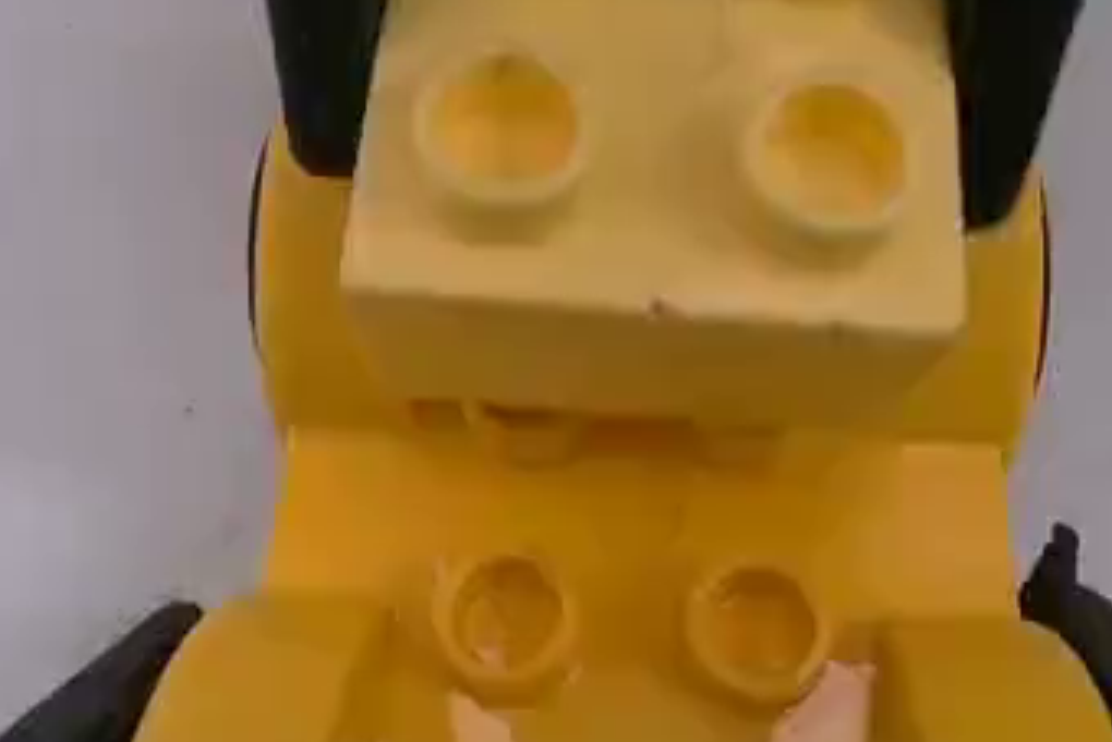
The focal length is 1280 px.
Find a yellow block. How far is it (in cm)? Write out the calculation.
Location: (659, 174)
Edges: (377, 66), (954, 112)
Size in pixels = √((954 - 377)² + (112 - 66)²) = 579 px
Real size ≈ 3.2 cm
Distance = focal length × real size / size in pixels = 1280 × 3.2 / 579 = 7.1 cm
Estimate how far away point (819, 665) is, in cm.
7.8
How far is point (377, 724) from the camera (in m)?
0.08
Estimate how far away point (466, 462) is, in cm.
8.8
